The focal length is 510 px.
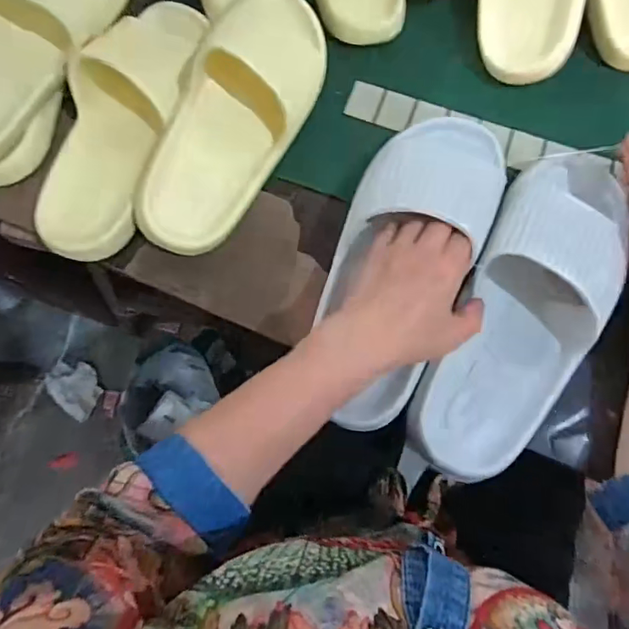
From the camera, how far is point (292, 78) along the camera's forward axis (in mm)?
425

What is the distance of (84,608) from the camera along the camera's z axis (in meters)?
0.253

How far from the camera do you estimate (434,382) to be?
0.381 metres

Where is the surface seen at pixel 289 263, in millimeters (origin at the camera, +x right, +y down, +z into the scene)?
(-21, -46, 431)

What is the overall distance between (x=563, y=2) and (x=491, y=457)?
38.9 cm

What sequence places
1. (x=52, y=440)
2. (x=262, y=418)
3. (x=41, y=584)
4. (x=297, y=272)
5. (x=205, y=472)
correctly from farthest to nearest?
1. (x=52, y=440)
2. (x=297, y=272)
3. (x=262, y=418)
4. (x=205, y=472)
5. (x=41, y=584)

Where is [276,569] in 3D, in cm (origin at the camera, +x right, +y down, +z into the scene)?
(-1.8, 12.5, 26.7)

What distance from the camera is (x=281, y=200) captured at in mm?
439

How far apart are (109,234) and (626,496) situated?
17.22 inches

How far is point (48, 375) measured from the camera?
0.958 m

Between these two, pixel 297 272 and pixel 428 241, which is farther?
pixel 297 272

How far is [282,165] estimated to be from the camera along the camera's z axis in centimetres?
44.0

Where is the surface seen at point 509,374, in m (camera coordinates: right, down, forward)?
(0.148, 0.043, 0.381)

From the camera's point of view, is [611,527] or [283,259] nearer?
[611,527]

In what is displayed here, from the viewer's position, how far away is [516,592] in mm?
275

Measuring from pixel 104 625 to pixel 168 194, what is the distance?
286 millimetres

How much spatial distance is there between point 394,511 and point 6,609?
0.292 metres

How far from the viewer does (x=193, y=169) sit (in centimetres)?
41.2

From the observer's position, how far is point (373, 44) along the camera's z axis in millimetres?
458

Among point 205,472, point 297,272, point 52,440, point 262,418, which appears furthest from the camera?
point 52,440

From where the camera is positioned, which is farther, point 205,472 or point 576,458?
point 576,458

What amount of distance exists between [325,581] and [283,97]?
1.163 ft

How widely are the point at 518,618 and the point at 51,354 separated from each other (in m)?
0.920
